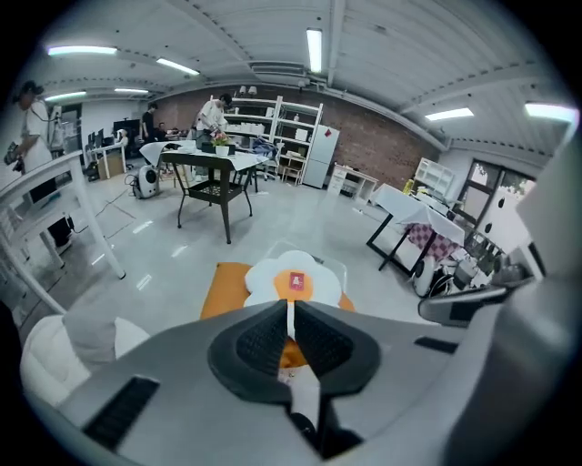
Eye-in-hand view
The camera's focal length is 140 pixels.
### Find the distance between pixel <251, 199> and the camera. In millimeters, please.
1969

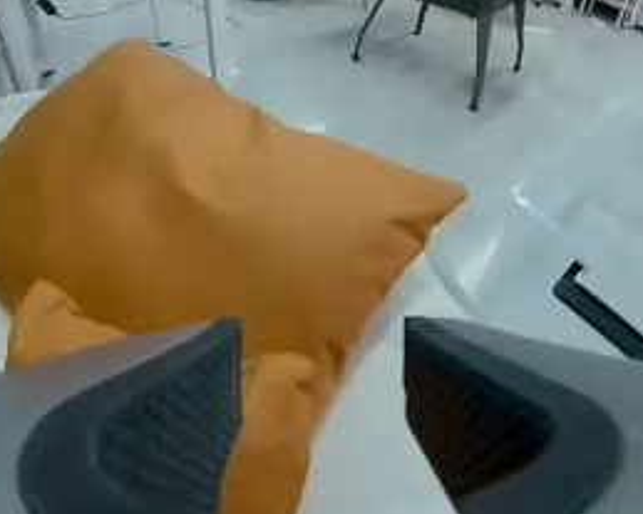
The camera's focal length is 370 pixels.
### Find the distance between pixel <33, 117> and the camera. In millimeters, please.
376

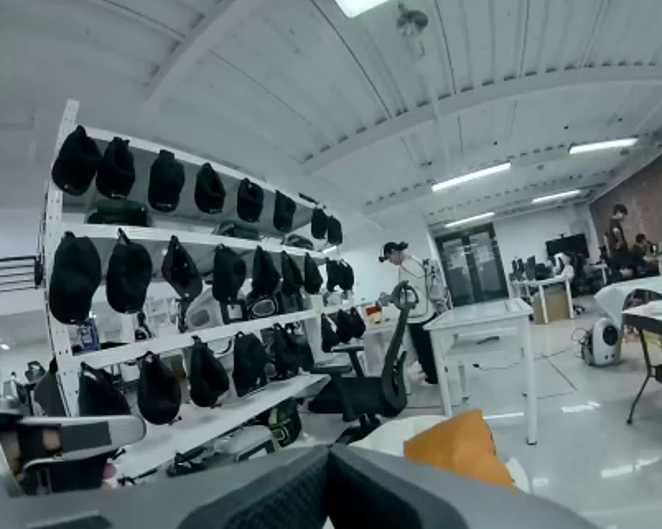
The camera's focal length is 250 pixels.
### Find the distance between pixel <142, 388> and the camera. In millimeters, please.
612

